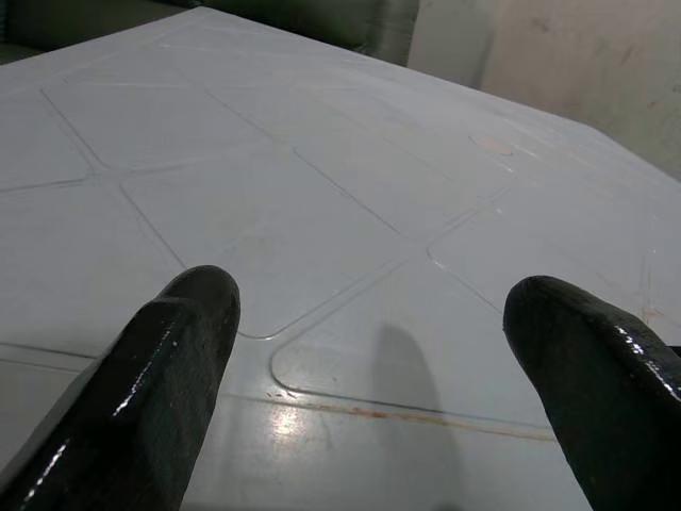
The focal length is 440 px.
### Has the spot at pixel (610, 375) got more than 10 cm of space between it and the camera?
no

### How far do you reckon the spot at pixel (445, 164) is from the spot at pixel (83, 56)?
28.1 cm

### Taking depth into account, what's the distance between the spot at pixel (158, 155) and the spot at pixel (610, 375)?
20.9 cm

### how far between the spot at pixel (279, 128) and the spot at pixel (427, 186)
11.0 cm

### Give me the depth of the spot at pixel (83, 56).
30.8 cm

### Less than 10 cm from the camera: is that where the spot at pixel (279, 128) is?
no

### Give the depth of the spot at pixel (445, 164) relative to the camera.
34.7 cm

### What depth would a depth sensor at the camera report for the spot at pixel (158, 155)?
21.2 cm

